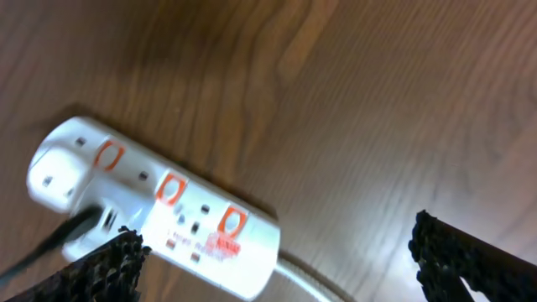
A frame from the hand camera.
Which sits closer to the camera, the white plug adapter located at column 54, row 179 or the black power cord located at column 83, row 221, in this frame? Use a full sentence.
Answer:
Checking the white plug adapter located at column 54, row 179 against the black power cord located at column 83, row 221, the one with less depth is the black power cord.
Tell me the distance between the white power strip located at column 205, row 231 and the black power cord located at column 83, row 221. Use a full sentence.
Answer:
Between the white power strip located at column 205, row 231 and the black power cord located at column 83, row 221, the distance is 83 millimetres.
